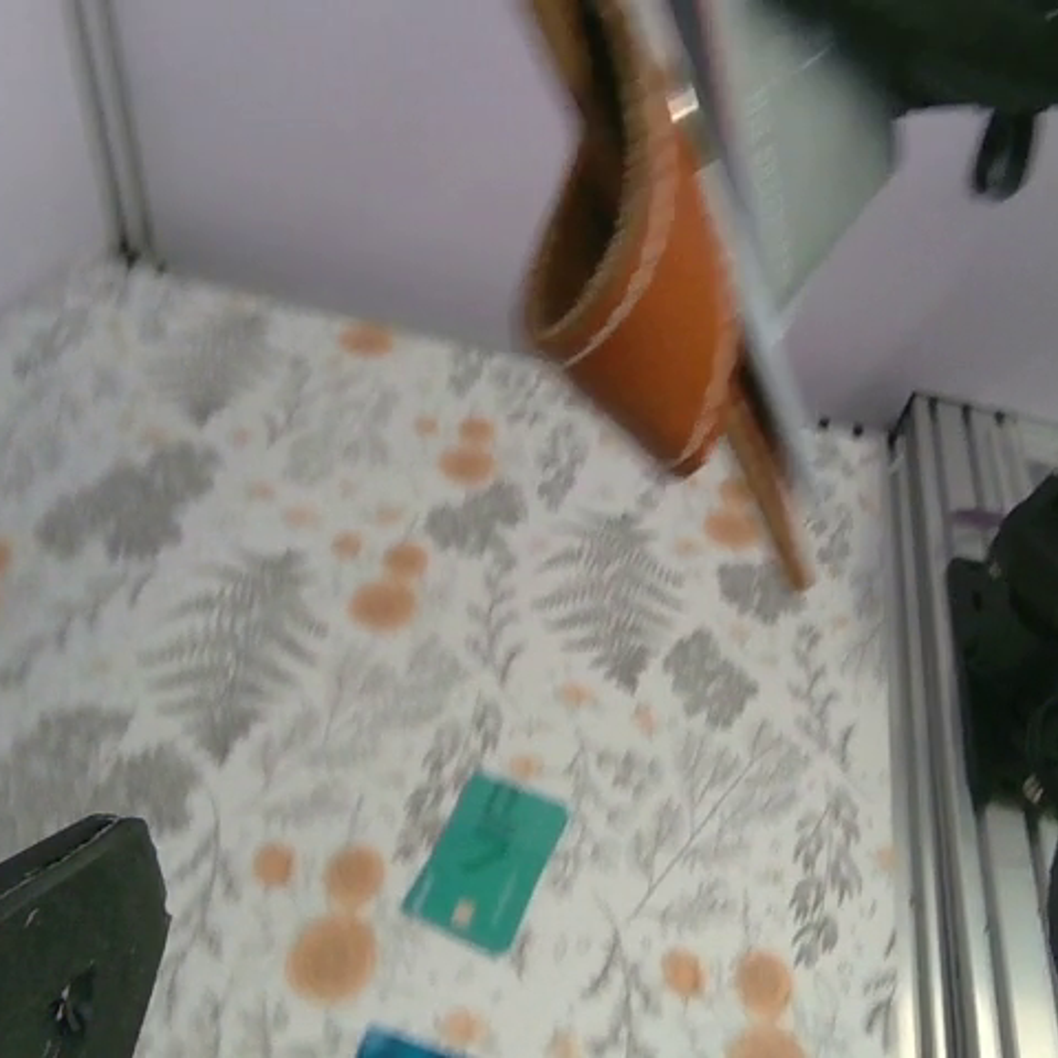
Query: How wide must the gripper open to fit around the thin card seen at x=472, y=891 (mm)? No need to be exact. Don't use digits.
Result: Fifty-three millimetres
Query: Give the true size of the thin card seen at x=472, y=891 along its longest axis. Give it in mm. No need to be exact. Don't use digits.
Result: Eighty millimetres
